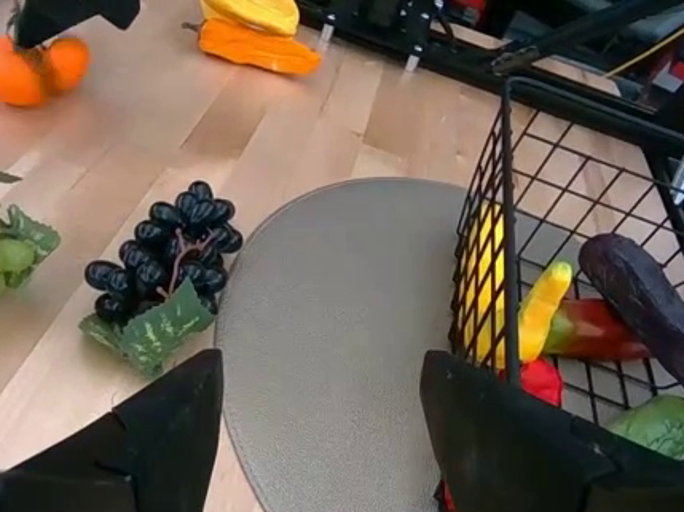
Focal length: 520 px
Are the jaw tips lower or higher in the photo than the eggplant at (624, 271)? lower
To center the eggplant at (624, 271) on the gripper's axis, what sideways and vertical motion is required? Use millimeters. right: 204 mm, down: 39 mm
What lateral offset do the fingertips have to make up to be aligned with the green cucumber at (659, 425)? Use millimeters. right: 214 mm
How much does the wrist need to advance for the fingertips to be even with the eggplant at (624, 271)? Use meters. 0.204 m
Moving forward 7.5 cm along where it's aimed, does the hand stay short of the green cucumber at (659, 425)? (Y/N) Y
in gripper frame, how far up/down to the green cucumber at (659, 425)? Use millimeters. down: 118 mm
